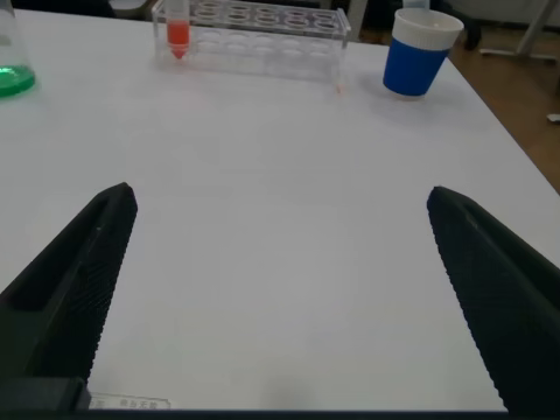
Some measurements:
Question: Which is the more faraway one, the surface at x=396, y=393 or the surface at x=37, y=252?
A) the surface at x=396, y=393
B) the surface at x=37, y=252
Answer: B

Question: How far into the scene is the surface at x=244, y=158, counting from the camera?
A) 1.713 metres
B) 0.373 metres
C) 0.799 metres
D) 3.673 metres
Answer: B

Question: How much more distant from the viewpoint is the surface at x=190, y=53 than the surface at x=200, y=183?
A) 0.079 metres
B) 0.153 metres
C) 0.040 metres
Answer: B

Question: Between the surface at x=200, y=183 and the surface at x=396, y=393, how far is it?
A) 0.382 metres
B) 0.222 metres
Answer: B

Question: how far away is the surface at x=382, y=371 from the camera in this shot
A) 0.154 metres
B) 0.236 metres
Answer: B

